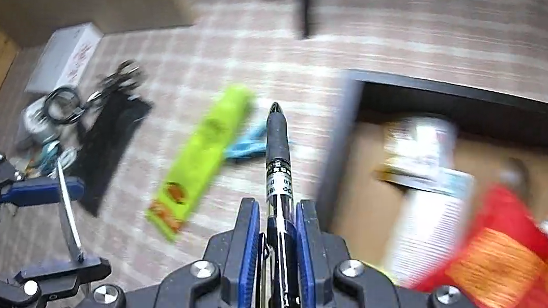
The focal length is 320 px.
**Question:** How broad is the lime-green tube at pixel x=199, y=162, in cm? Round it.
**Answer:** I'd estimate 4 cm.

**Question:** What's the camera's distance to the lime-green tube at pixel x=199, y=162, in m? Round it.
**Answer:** 0.28 m from the camera.

